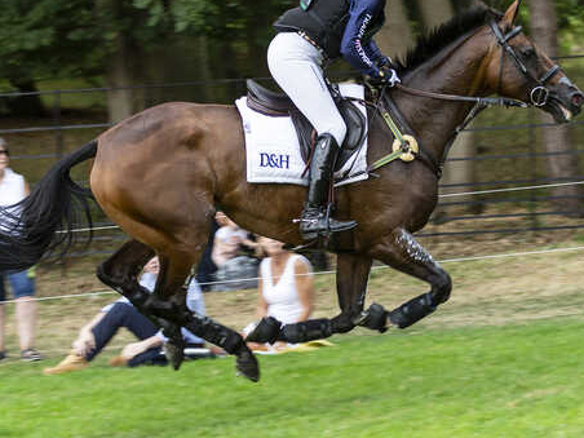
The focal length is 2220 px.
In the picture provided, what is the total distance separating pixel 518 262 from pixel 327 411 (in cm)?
1147

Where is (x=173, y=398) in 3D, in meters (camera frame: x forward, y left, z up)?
(15.10, 0.80, -1.22)

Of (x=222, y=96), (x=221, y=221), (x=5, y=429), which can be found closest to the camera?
(x=5, y=429)

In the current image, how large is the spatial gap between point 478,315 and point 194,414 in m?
6.67

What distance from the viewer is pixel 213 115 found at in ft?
46.5

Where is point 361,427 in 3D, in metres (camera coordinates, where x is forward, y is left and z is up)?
(12.89, -0.40, -1.21)

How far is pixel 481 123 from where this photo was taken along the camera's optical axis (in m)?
32.5

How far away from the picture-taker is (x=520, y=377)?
14.4 m

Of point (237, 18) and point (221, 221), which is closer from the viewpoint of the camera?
point (221, 221)

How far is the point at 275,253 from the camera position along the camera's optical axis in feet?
59.6

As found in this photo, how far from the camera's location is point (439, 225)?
92.6 feet

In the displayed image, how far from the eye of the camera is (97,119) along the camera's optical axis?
32.7m

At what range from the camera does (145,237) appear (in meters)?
14.1

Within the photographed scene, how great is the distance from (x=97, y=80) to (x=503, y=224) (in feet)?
29.2

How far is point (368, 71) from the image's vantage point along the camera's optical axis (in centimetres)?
1421

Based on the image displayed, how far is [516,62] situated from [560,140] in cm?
1365

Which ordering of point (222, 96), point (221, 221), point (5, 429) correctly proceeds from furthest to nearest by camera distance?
point (222, 96), point (221, 221), point (5, 429)

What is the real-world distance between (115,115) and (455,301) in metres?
6.90

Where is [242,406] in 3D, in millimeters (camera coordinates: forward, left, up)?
(14504, 325, -1224)

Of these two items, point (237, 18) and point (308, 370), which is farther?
point (237, 18)

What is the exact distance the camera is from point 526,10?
3905 centimetres

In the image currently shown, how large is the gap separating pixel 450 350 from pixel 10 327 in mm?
7480
